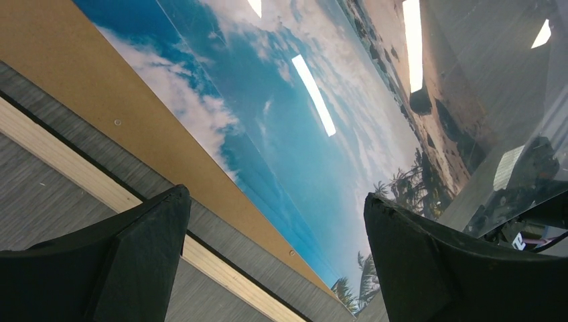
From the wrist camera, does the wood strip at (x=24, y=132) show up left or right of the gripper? Left
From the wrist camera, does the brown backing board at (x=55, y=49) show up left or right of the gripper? Left
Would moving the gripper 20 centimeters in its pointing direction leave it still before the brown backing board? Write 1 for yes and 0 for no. 0
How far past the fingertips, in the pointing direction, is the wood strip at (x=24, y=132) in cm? ~4.9 centimeters
